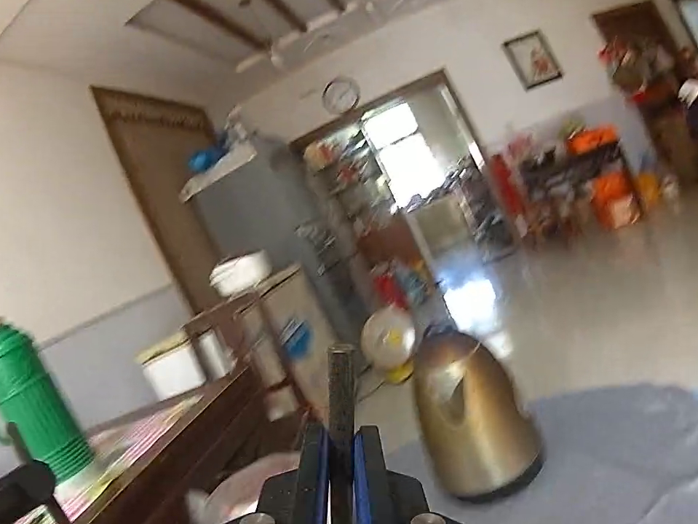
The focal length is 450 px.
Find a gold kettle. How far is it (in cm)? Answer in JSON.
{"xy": [475, 417], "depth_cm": 51.5}
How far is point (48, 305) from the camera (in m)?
1.652
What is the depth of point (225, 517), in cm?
50.1
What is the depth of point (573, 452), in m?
0.533
